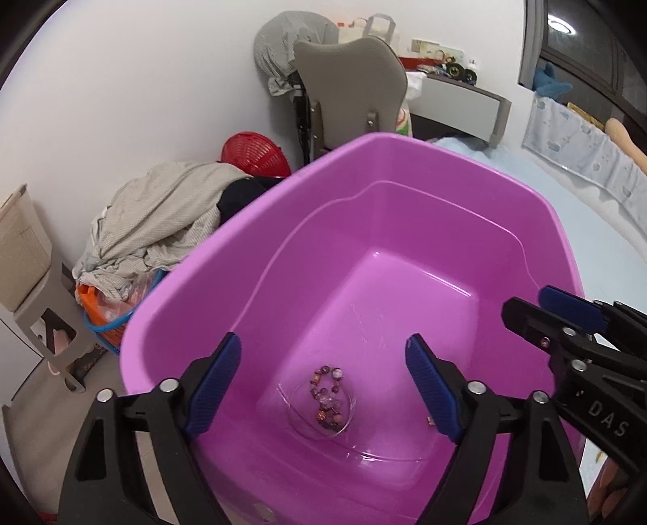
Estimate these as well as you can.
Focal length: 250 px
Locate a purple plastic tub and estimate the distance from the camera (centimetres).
251,242, 16 cm

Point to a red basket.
255,155

